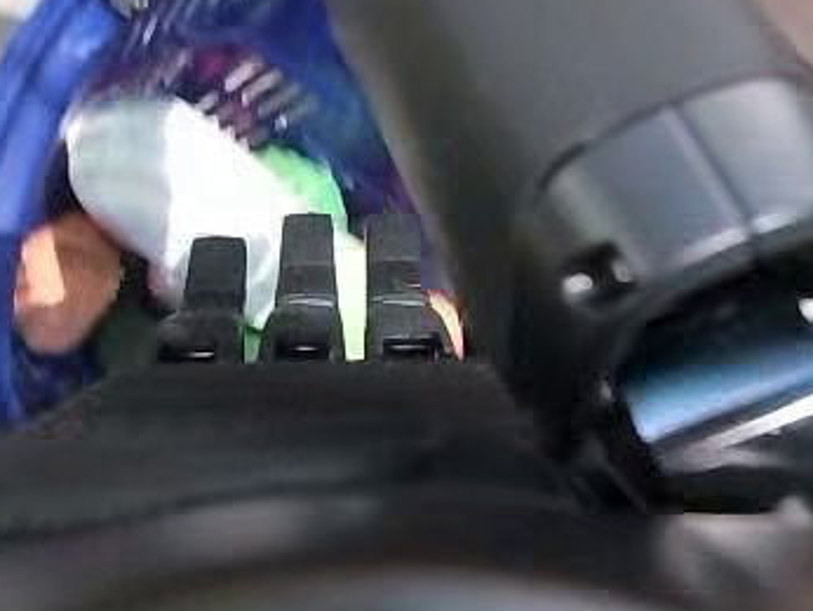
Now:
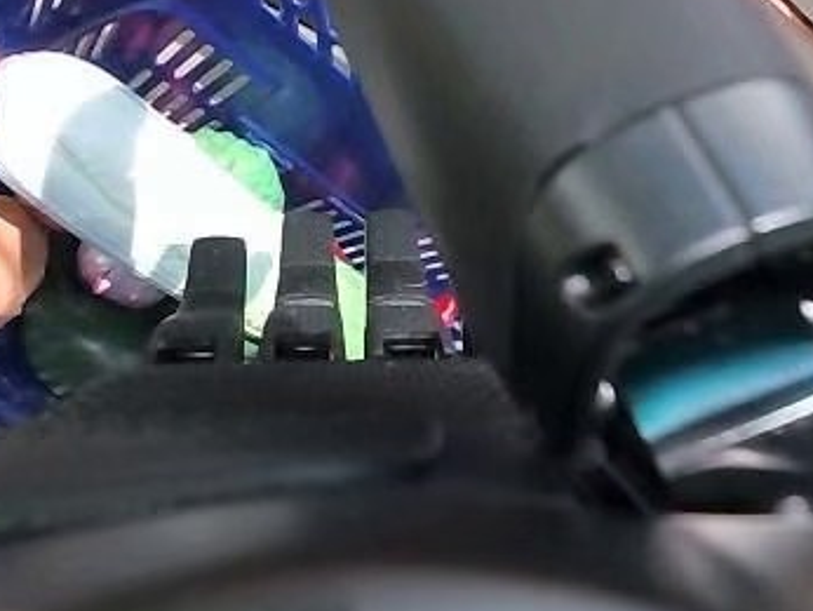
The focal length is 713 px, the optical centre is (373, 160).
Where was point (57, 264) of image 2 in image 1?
[128, 283]
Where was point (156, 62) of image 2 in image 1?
[225, 87]
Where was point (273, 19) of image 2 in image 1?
hidden
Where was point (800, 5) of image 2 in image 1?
out of view
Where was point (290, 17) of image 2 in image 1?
hidden
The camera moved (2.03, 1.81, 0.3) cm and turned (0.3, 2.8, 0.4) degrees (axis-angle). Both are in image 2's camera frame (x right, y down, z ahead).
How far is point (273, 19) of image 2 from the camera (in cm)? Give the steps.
Same point in image 1: hidden, so can't triangulate
Depth by eye ≈ 41.9 cm
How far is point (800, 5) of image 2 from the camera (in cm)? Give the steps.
Same point in image 1: out of view, so can't triangulate
Depth by eye ≈ 34.4 cm
